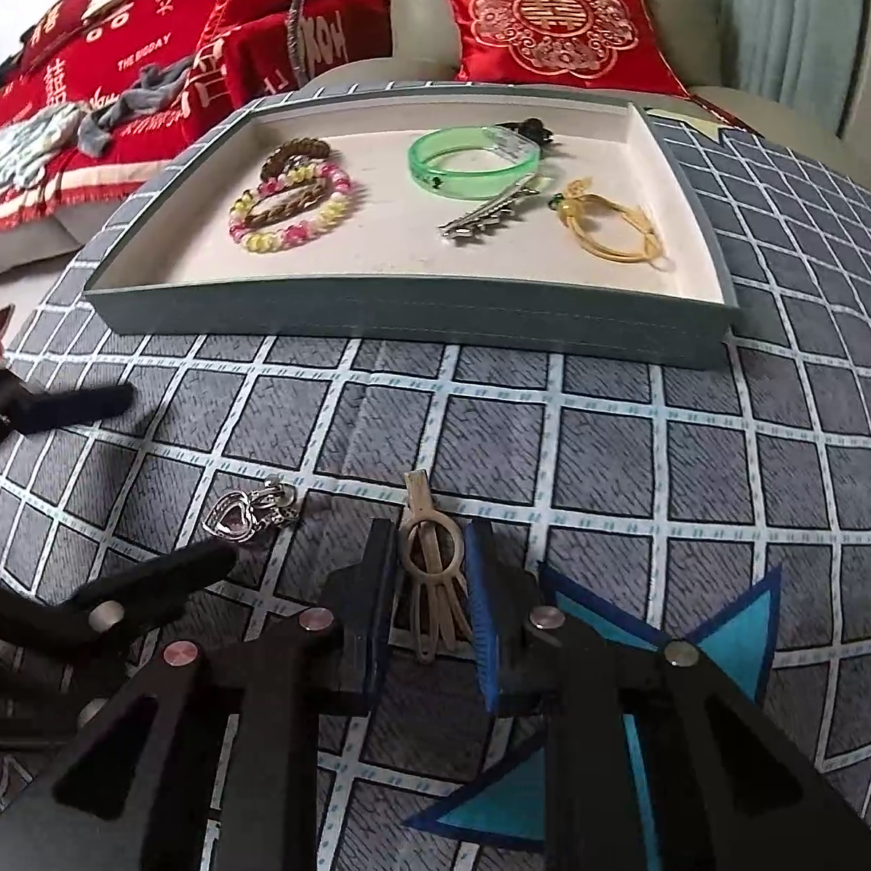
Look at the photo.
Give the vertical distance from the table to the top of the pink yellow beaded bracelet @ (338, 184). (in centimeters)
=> 2.0 cm
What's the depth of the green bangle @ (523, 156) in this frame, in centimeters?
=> 22.1 cm
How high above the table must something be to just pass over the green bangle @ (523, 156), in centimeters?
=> 1.8 cm
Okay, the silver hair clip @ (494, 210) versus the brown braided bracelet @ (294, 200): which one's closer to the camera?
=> The silver hair clip
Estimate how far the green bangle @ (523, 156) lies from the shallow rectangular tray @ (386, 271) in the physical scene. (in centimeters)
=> 11.7 cm
